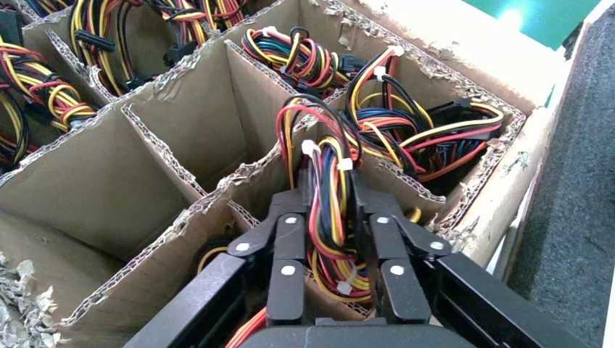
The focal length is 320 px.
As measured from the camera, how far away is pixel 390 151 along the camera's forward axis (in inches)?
6.74

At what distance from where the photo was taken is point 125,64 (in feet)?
0.786

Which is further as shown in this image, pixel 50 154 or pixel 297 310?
pixel 50 154

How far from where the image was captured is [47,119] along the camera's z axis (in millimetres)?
213

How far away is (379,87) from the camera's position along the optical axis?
18.7 cm

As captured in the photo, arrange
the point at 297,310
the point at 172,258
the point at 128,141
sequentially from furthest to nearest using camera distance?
the point at 128,141 → the point at 172,258 → the point at 297,310

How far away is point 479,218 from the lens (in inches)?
5.61

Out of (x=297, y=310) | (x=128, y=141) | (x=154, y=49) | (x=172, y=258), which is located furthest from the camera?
(x=154, y=49)

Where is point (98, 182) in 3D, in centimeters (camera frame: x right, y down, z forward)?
(-13.4, 0.3, 20.0)

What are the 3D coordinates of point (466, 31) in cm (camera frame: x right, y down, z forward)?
(10.9, -10.1, 21.7)

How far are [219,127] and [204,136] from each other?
0.015m

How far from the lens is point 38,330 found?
0.399 ft

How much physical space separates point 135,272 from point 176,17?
0.525ft

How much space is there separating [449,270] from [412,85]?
0.162 metres

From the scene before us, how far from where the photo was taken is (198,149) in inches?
10.21

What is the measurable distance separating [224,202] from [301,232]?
0.227 ft

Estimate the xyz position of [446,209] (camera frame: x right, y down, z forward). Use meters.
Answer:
(0.071, 0.017, 0.165)

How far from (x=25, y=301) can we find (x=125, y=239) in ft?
0.434

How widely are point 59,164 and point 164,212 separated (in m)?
0.102

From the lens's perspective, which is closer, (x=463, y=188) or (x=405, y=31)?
(x=463, y=188)

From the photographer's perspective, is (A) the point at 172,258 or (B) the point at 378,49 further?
(B) the point at 378,49

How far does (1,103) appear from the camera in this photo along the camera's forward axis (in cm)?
20.1

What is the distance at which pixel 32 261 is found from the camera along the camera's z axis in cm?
14.7
